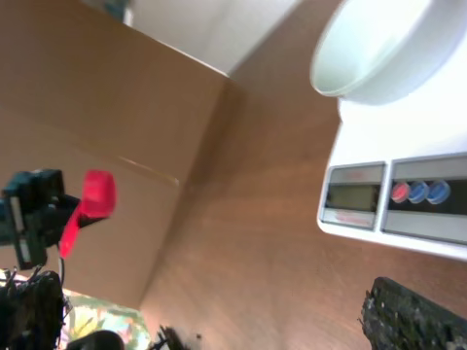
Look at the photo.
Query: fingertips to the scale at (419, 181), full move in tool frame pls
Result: Right: 5.5 inches, down: 0.9 inches, forward: 4.9 inches
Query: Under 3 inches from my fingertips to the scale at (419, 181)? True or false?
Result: False
